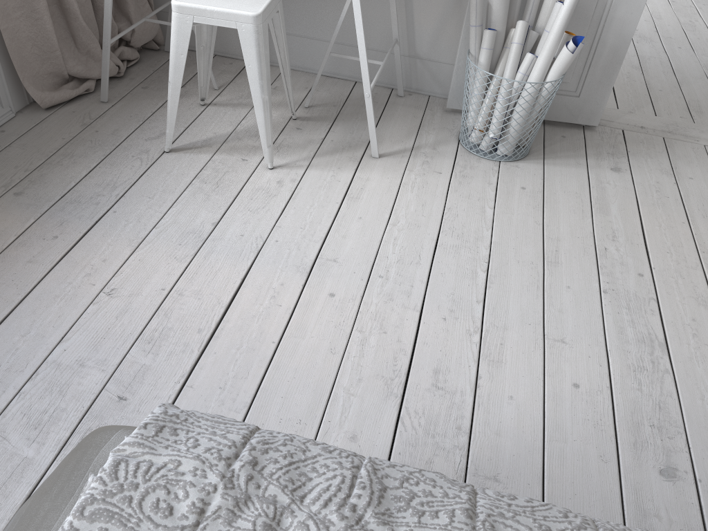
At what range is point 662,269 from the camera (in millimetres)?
1999

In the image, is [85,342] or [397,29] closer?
[85,342]

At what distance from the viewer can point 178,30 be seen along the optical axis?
6.54 ft

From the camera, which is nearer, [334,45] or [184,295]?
[184,295]

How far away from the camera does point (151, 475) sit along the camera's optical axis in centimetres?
68

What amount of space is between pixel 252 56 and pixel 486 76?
0.83m

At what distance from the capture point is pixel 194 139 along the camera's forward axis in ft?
7.68

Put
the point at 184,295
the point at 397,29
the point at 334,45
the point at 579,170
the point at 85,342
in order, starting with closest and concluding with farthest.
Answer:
1. the point at 85,342
2. the point at 184,295
3. the point at 579,170
4. the point at 397,29
5. the point at 334,45

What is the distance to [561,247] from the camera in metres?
2.03

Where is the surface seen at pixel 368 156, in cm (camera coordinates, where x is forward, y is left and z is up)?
(236, -5, 41)

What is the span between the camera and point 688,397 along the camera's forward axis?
160 cm

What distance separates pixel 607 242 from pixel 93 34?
2.16 meters

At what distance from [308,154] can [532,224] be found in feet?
2.84

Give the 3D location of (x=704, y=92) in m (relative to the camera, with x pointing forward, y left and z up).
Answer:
(3.13, -1.79, 0.87)

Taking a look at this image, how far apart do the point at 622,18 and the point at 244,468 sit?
2361mm

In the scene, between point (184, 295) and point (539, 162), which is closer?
point (184, 295)

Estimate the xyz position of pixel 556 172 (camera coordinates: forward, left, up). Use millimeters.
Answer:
(2400, -794, 356)

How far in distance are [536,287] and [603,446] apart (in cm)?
55

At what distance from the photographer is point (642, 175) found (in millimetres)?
2443

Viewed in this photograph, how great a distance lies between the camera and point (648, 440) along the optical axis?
4.88 feet

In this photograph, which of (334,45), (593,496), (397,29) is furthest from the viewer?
(334,45)

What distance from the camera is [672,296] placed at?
6.23ft

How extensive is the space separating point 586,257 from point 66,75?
6.85 feet
